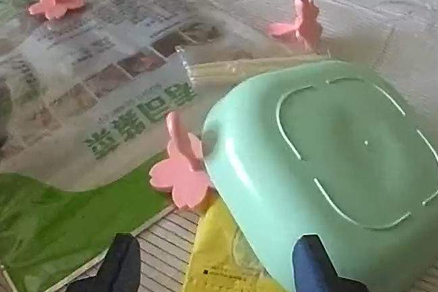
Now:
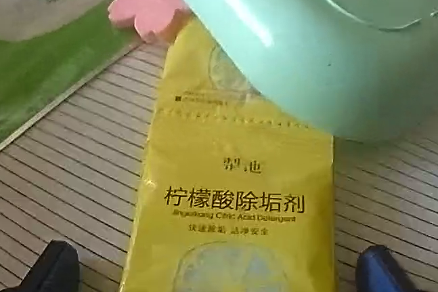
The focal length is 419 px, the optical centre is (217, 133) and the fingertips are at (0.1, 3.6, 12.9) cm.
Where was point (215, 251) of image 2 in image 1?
out of view
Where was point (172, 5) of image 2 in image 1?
[205, 182]
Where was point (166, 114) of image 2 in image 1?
[196, 284]
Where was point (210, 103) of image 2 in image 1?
[231, 278]
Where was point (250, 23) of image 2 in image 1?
[267, 217]
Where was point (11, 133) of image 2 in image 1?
[65, 276]
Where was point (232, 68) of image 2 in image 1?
[250, 251]
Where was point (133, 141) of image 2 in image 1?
out of view
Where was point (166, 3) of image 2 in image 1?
[200, 178]
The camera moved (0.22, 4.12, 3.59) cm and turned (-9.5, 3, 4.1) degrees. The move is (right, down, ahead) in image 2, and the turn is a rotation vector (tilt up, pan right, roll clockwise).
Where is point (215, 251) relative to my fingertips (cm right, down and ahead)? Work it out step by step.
Match in image 1: out of view, so can't triangulate
Depth by eye ≈ 10.8 cm
Right of the camera = (x − centre x) × depth / focal length = (215 − 217) × 10.8 / 419 = -0.1 cm
Down from the camera = (y − centre y) × depth / focal length = (251 − 133) × 10.8 / 419 = 3.0 cm
Offset = (right, down, depth) − fingertips = (-0.1, 3.0, 10.8) − (0.1, 3.6, 12.9) = (-0.2, -0.6, -2.1) cm
Between the fingers? maybe
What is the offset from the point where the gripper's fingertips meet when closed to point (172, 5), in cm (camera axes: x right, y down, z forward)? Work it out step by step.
Match in image 1: (205, 182)
Lens distortion: small
Without the rotation = (205, 182) rotated by (9.5, -3, -4.1) degrees = (184, 114)
Shift in y = 114 − 5 = 109 px
Pixels from centre = 114 − 133 = -19 px
Depth = (focal length × move down − pixels from centre × move ahead) / shift = (419 × 4.12 − (-19) × 3.59) / 109 = (1726.28 − (-68.21)) / 109 = 1794.49 / 109 = 16.5 cm
Right of the camera ≈ -1.8 cm
Down from the camera ≈ -5.2 cm
Offset = (right, down, depth) − fingertips = (-1.8, -5.2, 16.5) − (0.1, 3.6, 12.9) = (-1.9, -8.8, 3.6) cm
Between the fingers? no
